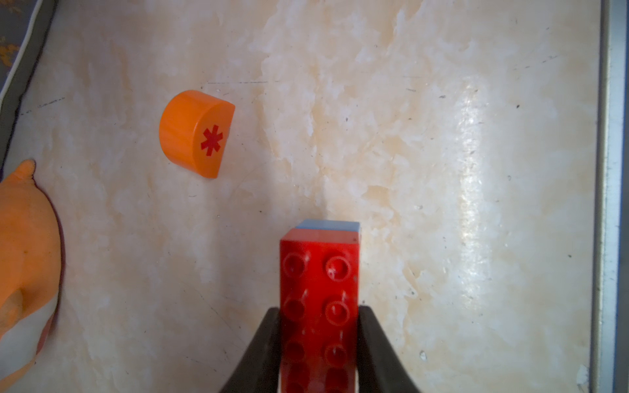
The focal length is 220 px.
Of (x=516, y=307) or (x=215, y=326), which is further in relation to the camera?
(x=215, y=326)

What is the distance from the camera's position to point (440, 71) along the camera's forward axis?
0.155m

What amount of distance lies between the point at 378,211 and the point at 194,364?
23.6 centimetres

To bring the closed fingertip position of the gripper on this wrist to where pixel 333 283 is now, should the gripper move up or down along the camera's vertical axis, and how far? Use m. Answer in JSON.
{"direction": "up", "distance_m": 0.021}

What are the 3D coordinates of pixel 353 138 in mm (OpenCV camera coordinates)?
(28, -40, 172)

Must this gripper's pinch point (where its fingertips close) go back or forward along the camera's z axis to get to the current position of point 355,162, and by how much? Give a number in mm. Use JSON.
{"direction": "forward", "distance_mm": 78}

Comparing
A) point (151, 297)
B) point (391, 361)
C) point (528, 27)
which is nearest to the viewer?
point (391, 361)

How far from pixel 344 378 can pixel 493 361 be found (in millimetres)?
155

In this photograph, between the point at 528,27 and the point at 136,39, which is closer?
the point at 528,27

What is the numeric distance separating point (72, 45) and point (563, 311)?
1.568 ft

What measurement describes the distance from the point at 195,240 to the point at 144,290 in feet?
0.282

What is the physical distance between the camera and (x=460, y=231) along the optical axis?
0.161 m

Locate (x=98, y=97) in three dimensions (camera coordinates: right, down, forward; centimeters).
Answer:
(-22.3, -9.2, 22.4)

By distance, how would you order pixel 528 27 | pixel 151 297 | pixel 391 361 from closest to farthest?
pixel 391 361, pixel 528 27, pixel 151 297

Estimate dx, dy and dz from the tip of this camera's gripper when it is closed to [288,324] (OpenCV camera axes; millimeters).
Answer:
(-11, -5, -13)

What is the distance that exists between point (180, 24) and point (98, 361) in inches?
13.93

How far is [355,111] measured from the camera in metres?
0.170

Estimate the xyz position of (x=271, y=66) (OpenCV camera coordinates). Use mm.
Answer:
(-39, -98, 182)

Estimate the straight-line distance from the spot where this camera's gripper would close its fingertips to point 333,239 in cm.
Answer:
3.9

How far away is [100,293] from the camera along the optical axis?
9.70 inches

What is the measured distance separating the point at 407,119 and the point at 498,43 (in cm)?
7.1

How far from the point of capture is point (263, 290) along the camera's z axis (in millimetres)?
200

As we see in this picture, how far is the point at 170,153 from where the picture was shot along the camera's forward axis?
0.569ft

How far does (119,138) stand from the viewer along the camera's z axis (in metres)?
0.223

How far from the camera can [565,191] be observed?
14.5 cm

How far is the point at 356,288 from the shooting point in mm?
76

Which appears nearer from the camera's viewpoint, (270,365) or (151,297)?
(270,365)
